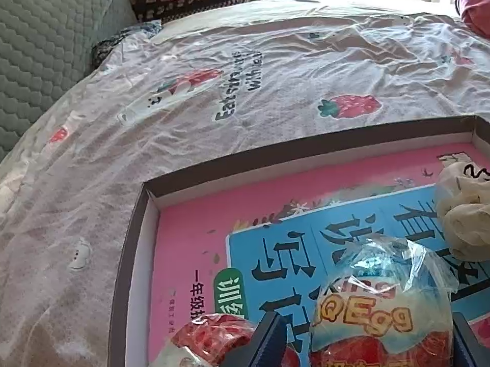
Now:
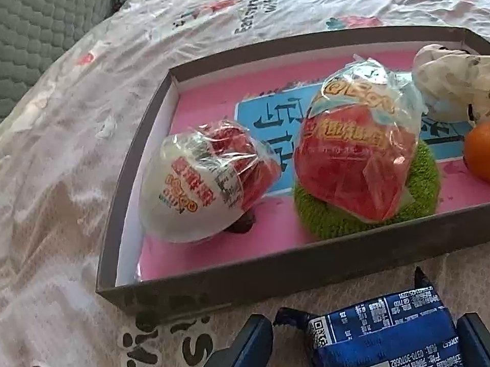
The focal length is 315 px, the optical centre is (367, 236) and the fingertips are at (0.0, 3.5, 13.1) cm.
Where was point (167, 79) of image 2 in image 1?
[143, 196]
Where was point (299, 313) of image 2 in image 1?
out of view
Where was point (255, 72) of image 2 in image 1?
[245, 185]
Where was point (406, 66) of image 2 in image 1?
[417, 174]
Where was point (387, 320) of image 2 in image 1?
out of view
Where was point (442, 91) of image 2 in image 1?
[475, 241]
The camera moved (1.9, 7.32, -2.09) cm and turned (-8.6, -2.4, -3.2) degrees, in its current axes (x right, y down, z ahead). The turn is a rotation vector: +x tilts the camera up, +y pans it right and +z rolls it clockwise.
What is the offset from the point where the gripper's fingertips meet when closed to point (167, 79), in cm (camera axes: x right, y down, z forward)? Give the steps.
Same point in image 1: (143, 196)
Lens distortion: too large to triangulate
Depth by eye: about 21.5 cm
Right of the camera: about -17.9 cm
Down from the camera: about -14.2 cm
Offset = (right, down, depth) - fingertips = (-17.9, -14.2, 21.5) - (0.0, 3.5, 13.1) = (-17.9, -17.7, 8.4) cm
Between the fingers? no
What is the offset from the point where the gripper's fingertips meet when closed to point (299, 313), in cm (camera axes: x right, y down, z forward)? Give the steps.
Same point in image 1: out of view, so can't triangulate
Depth by eye: about 12.0 cm
Right of the camera = (x - centre x) * depth / focal length = (299 - 367) * 12.0 / 315 = -2.6 cm
Down from the camera = (y - centre y) * depth / focal length = (313 - 236) * 12.0 / 315 = 2.9 cm
Offset = (right, down, depth) - fingertips = (-2.6, 2.9, 12.0) - (0.0, 3.5, 13.1) = (-2.6, -0.6, -1.1) cm
Between the fingers? maybe
